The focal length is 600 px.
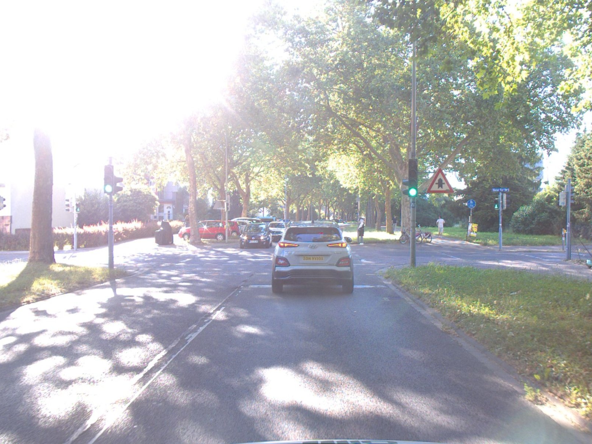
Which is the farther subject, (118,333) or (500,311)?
(500,311)

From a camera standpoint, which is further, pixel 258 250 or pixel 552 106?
pixel 552 106

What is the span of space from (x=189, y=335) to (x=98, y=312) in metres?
3.13

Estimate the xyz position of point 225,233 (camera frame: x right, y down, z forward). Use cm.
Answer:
(-534, 84, 4542)

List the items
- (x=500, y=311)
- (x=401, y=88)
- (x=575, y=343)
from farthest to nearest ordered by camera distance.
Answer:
(x=401, y=88)
(x=500, y=311)
(x=575, y=343)

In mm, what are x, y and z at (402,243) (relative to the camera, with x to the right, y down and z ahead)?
(7101, 1378, 39671)

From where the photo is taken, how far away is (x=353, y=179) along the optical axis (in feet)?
201

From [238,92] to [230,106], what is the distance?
3335mm

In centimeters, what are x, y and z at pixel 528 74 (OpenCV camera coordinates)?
(619, -374, 1567)

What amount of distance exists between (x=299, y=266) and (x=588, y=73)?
724cm

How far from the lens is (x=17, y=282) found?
13639 mm

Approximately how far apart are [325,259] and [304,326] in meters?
3.64

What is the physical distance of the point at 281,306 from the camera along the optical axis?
1114 cm

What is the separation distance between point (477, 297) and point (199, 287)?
6.77m

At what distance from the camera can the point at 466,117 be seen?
3310cm

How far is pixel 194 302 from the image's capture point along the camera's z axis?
1164 cm

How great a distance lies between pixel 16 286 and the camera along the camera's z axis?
1312 centimetres

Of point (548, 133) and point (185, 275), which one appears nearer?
point (185, 275)

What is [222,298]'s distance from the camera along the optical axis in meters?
12.2

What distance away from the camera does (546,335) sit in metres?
7.16

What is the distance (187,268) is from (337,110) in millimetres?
20378

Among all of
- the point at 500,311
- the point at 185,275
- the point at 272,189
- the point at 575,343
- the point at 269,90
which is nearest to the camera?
the point at 575,343

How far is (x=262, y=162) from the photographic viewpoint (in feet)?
193
